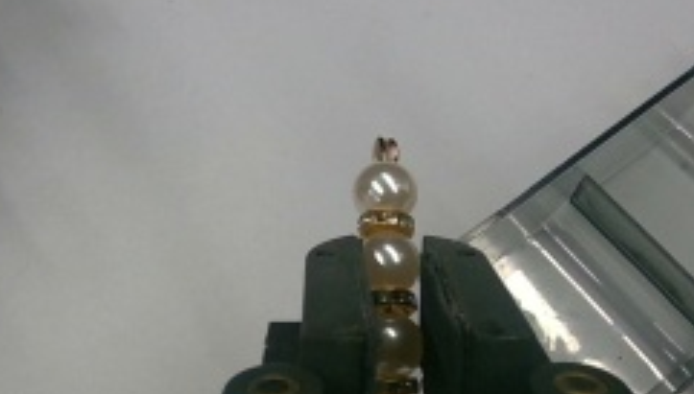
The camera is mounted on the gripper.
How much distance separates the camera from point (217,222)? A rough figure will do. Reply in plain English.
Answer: Relative to the camera, point (217,222) sits at a depth of 21 cm.
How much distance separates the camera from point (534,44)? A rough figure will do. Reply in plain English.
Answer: Relative to the camera, point (534,44) sits at a depth of 24 cm.
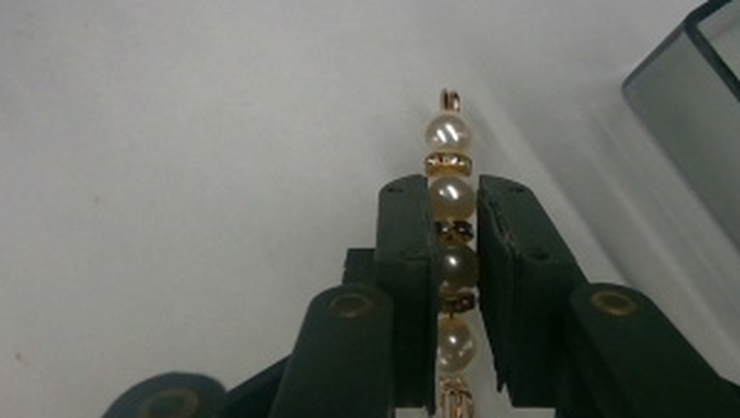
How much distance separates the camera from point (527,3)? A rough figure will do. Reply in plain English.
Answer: Relative to the camera, point (527,3) sits at a depth of 13 cm.
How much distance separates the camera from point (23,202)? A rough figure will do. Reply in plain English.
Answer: Relative to the camera, point (23,202) sits at a depth of 14 cm.
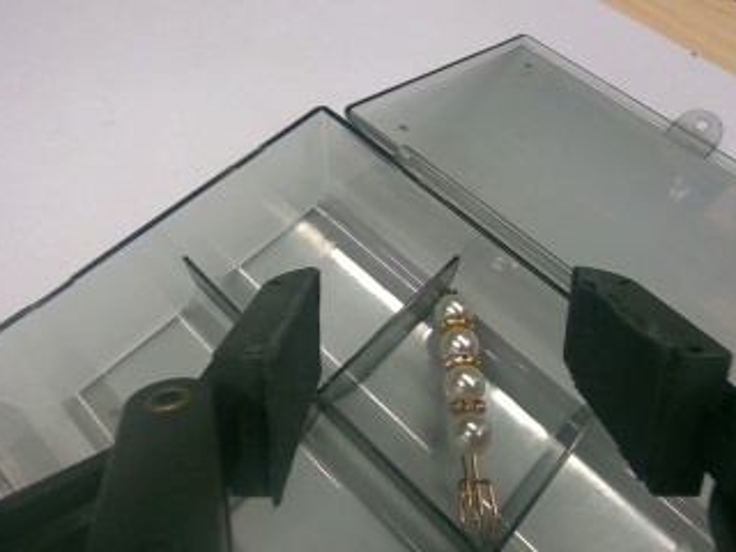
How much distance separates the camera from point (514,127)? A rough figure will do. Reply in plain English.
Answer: Relative to the camera, point (514,127) sits at a depth of 21 cm.
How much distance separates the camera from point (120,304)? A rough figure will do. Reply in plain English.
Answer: Relative to the camera, point (120,304) sits at a depth of 15 cm.
